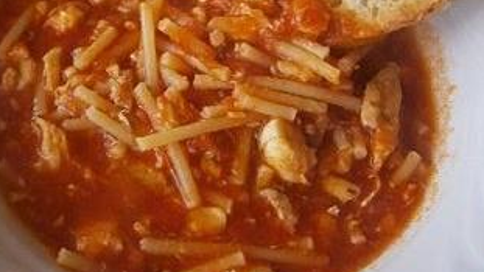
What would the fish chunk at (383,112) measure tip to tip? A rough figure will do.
26 millimetres
